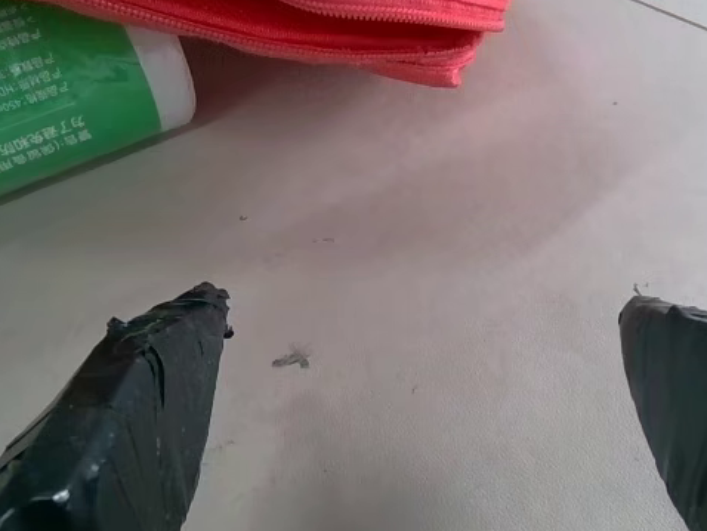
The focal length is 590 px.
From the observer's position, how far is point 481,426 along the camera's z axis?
118 mm

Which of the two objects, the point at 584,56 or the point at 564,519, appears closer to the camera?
the point at 564,519

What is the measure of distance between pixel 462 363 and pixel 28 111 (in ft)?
0.421

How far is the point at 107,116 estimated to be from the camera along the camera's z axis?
0.163 m

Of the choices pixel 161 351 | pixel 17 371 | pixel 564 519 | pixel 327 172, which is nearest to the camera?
pixel 161 351

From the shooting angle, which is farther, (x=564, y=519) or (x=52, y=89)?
(x=52, y=89)

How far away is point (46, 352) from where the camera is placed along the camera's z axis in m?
0.135

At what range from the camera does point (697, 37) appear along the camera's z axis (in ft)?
0.694

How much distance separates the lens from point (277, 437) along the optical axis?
120 millimetres

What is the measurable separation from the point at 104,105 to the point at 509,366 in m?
0.127

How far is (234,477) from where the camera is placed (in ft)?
0.374

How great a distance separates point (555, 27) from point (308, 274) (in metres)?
0.152

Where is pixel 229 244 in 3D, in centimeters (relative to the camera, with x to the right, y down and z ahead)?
(-3.3, -0.5, 15.7)

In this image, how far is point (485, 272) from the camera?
146 millimetres

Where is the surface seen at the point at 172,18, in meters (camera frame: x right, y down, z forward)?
(-0.040, -0.055, 0.129)

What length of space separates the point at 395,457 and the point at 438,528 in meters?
0.016

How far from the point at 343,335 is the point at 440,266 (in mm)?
32

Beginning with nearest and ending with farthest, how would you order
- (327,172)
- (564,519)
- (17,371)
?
(564,519)
(17,371)
(327,172)

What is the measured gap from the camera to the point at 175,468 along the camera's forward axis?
7.6 centimetres

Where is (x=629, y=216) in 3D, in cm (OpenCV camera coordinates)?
(7.5, -1.3, 15.6)

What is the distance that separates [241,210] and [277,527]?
89mm

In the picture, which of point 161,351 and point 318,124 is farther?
point 318,124

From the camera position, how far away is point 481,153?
17.7cm
